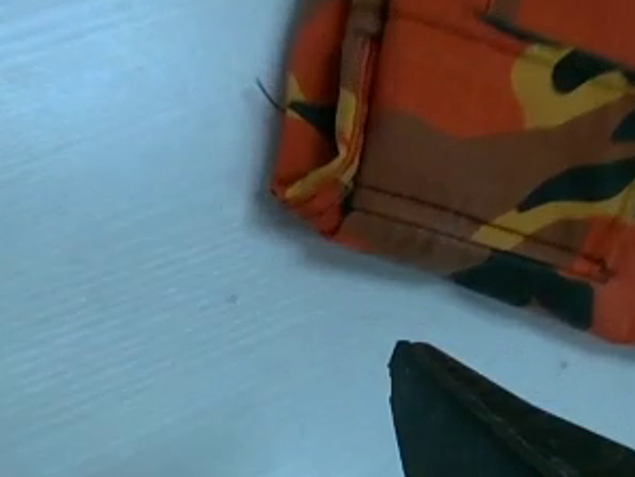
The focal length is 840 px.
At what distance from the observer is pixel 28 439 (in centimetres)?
21.3

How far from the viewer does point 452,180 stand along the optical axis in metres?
0.244

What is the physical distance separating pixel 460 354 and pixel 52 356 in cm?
13.3

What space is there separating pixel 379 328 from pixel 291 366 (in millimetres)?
32

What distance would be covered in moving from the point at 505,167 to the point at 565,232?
3.1 centimetres

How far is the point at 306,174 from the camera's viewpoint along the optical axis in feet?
0.779

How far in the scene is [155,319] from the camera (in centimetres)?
23.1

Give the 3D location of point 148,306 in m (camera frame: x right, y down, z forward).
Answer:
(-0.047, 0.019, 0.230)

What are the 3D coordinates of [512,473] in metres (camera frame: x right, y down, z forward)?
(0.021, 0.026, 0.097)

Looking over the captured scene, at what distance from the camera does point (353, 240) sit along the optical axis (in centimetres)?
24.2

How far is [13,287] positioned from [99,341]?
0.090 feet

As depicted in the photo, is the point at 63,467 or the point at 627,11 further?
the point at 627,11

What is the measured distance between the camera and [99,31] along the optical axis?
228mm

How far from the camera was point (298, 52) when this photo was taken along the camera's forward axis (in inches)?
9.69

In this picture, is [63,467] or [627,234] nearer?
[63,467]

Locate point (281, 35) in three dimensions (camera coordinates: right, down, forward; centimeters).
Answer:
(-1.1, -6.1, 25.4)

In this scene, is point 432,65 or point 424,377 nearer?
point 424,377

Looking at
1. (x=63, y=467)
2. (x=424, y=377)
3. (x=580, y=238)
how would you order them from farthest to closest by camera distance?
(x=580, y=238) → (x=63, y=467) → (x=424, y=377)

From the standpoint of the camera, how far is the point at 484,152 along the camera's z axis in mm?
247

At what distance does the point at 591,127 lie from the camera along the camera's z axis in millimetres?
260

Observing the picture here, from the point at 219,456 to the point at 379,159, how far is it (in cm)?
9.6

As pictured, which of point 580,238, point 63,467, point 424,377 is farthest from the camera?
point 580,238

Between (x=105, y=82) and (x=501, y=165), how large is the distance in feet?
0.377
